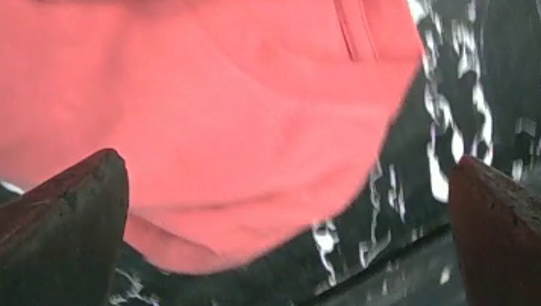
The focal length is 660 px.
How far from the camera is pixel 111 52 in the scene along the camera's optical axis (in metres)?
0.231

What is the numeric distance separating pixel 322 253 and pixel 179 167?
0.095 m

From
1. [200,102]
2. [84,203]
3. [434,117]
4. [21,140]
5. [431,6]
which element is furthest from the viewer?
[434,117]

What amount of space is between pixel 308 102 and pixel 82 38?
9.4 centimetres

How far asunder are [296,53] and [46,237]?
17.5cm

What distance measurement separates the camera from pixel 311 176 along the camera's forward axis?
276 mm

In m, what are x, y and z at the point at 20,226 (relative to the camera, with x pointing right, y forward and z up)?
(-0.037, 0.101, -0.011)

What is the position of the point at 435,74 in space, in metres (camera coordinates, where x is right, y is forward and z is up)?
(0.077, 0.299, 0.036)

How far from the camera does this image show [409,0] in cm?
28.1

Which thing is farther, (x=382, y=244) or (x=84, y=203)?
(x=382, y=244)

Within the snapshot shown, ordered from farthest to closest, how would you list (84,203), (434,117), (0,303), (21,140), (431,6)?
1. (434,117)
2. (431,6)
3. (21,140)
4. (84,203)
5. (0,303)

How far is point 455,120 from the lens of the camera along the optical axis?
1.023 feet

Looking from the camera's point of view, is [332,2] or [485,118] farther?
[485,118]

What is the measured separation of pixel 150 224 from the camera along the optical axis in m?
0.259

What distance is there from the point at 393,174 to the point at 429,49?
0.202 feet

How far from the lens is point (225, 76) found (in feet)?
0.845

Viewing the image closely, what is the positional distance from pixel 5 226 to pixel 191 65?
0.158 m

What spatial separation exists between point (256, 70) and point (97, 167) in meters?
0.135

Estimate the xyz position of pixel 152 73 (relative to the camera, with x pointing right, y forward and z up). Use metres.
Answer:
(-0.044, 0.245, 0.030)

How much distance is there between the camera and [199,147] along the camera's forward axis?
0.837ft

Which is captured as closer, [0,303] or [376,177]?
[0,303]

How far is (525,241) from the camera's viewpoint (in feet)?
0.334

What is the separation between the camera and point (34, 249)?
0.100 meters
